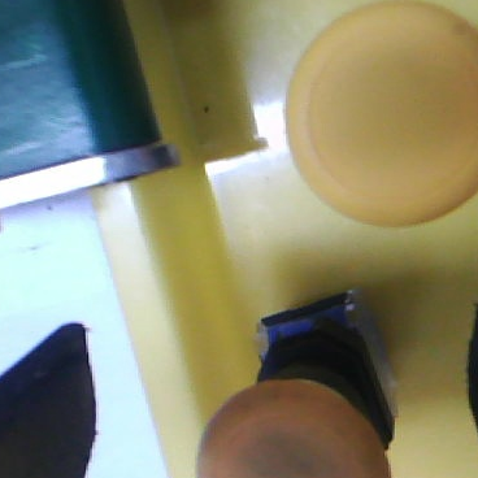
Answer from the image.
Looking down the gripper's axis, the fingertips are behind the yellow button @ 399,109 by 0.01 metres.
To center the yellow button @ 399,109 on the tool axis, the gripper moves 0.02 metres to the right and 0.05 metres up.
